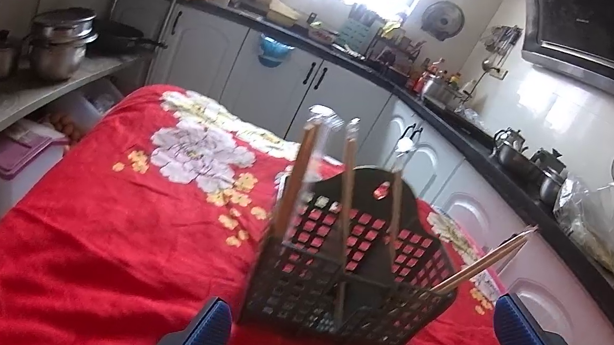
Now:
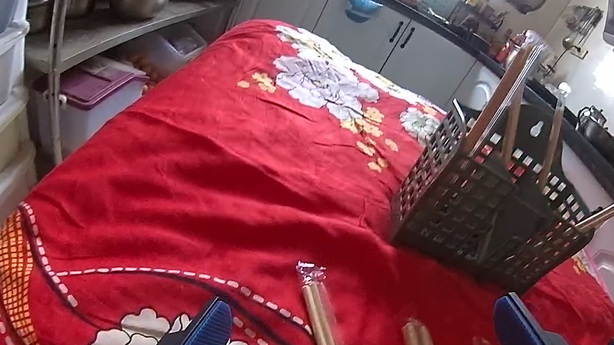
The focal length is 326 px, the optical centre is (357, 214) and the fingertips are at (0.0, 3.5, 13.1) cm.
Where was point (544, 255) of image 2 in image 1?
[405, 320]
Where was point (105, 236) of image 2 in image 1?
[0, 329]
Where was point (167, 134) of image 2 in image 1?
[44, 232]
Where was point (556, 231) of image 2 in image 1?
[408, 297]
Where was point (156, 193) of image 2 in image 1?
[34, 290]
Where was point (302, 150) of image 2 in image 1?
[158, 235]
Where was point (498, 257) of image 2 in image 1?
[353, 325]
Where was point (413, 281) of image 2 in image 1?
out of view
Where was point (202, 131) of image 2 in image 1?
[70, 228]
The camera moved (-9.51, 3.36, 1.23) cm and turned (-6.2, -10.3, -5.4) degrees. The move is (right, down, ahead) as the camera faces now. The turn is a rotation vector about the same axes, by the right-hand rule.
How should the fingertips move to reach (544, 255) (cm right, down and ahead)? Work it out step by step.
Match in image 1: (405, 320)
Lens distortion: too large to triangulate
Depth by eye ≈ 28.1 cm
Right of the camera ≈ 18.5 cm
Down from the camera ≈ 4.1 cm
Offset = (right, down, depth) − fingertips = (18.5, 4.1, 28.1) − (0.0, 3.5, 13.1) = (18.5, 0.6, 15.0) cm
Between the fingers? no
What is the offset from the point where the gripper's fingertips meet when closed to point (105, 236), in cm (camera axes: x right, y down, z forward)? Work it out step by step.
Match in image 1: (0, 329)
Lens distortion: too large to triangulate
Depth by eye ≈ 15.6 cm
Right of the camera ≈ -15.5 cm
Down from the camera ≈ 1.4 cm
Offset = (right, down, depth) − fingertips = (-15.5, 1.4, 15.6) − (0.0, 3.5, 13.1) = (-15.5, -2.1, 2.5) cm
Between the fingers? no
